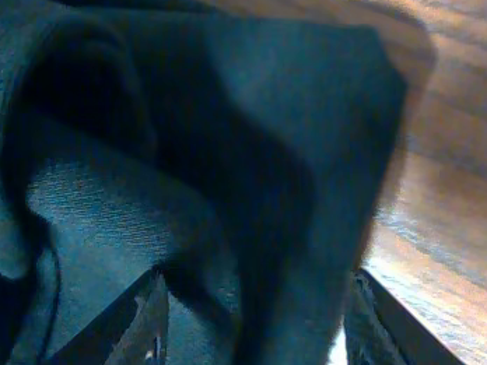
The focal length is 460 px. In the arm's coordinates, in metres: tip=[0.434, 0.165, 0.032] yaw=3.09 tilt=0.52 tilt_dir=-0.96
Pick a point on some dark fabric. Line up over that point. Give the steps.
Dark fabric: pixel (0, 84)
Spot straight below the gripper: (296, 260)
Error right in the picture ≈ -0.040 m
Error up in the picture ≈ 0.045 m
Picture right, in the arm's axes = (cos(yaw), sin(yaw)) = (cos(3.09), sin(3.09)) = (-0.999, 0.052)
Picture up, in the arm's axes = (-sin(yaw), cos(yaw)) = (-0.052, -0.999)
Move = error right × picture right + error up × picture up = -0.040 × (-0.999, 0.052) + 0.045 × (-0.052, -0.999) = (0.038, -0.047) m
Target = tip + move = (0.434, 0.165) + (0.038, -0.047) = (0.472, 0.118) m
Distance to move = √(0.038² + (-0.047)²) = 0.060 m
Lined up to begin with (within 0.02 m)? 0.060 ≥ 0.02, so no
